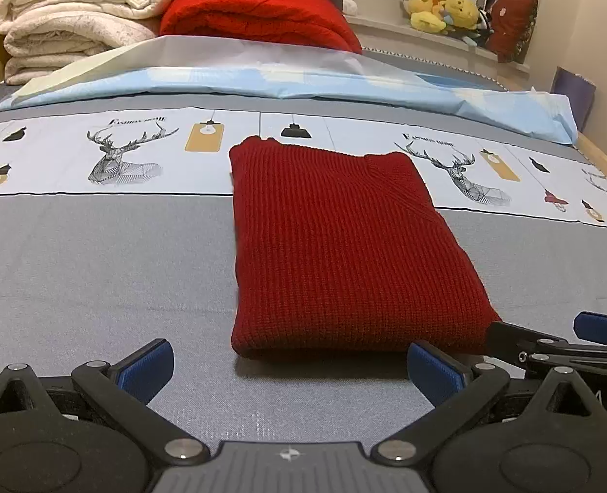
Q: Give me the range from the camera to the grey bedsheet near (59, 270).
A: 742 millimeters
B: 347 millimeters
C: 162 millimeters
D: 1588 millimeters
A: B
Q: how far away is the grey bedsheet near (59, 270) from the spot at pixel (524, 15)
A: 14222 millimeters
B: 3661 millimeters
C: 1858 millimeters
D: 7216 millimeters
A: C
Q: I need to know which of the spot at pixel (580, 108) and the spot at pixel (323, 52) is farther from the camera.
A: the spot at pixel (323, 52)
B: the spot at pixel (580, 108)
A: B
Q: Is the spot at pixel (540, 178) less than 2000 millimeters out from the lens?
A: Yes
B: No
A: A
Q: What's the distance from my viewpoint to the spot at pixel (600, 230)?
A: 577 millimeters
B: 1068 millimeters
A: A
